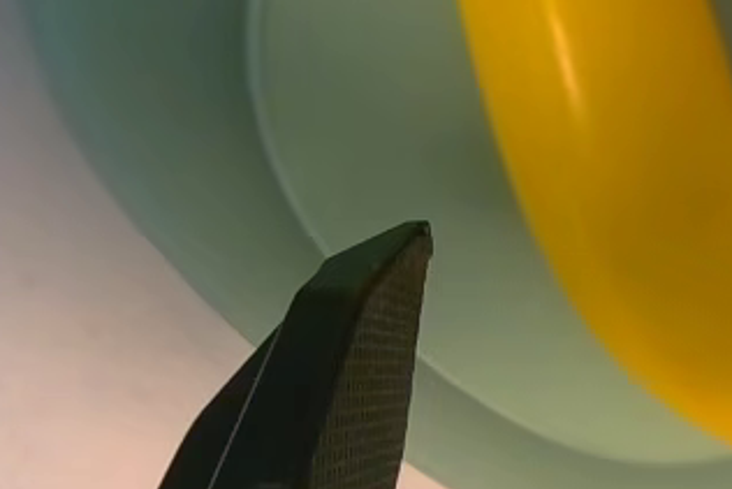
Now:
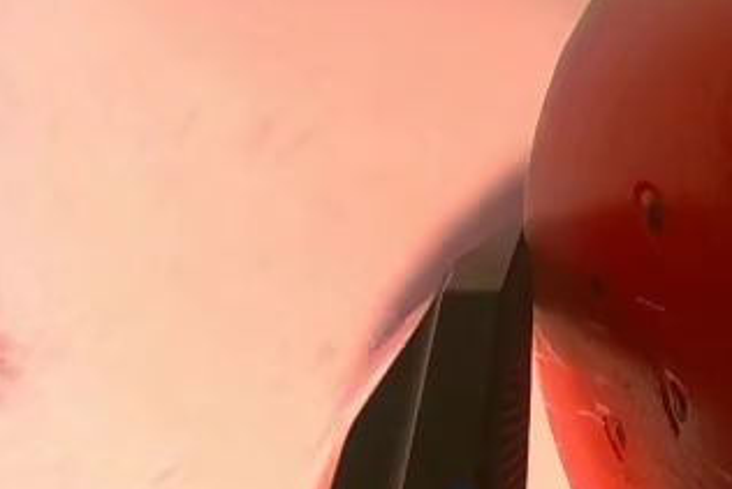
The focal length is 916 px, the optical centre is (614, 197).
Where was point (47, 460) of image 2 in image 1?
out of view
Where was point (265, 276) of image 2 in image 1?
out of view
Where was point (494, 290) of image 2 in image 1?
on the gripper
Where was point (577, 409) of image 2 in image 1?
out of view
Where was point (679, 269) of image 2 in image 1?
out of view
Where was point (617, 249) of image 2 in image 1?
out of view
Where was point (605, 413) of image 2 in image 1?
out of view
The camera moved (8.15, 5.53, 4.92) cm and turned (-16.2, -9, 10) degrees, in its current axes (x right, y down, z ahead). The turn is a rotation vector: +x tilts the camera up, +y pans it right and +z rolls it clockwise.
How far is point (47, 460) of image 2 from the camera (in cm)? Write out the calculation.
Same point in image 1: out of view, so can't triangulate
Depth ≈ 19.1 cm
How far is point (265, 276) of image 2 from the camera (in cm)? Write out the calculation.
Same point in image 1: out of view, so can't triangulate
Depth ≈ 17.9 cm
